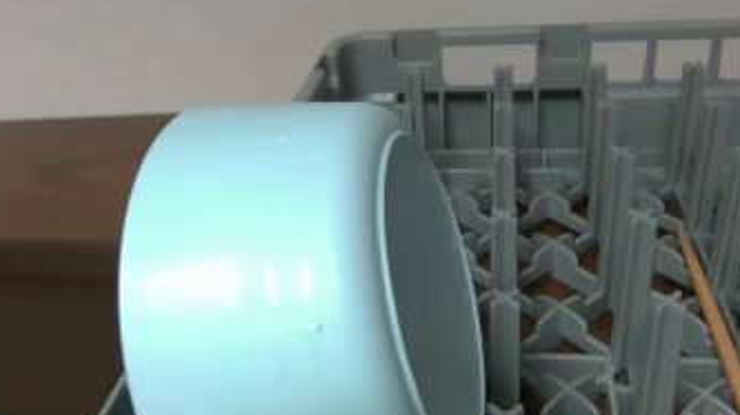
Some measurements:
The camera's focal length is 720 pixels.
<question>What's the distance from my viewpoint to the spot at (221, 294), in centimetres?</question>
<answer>about 13.6 centimetres</answer>
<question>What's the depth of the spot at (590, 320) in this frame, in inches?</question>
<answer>about 13.9 inches</answer>
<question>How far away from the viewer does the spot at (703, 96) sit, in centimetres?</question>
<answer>about 44.2 centimetres</answer>
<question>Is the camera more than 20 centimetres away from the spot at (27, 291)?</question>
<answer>yes</answer>
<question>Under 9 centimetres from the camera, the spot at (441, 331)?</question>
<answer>no</answer>
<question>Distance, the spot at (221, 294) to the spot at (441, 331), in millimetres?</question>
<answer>about 55 millimetres</answer>
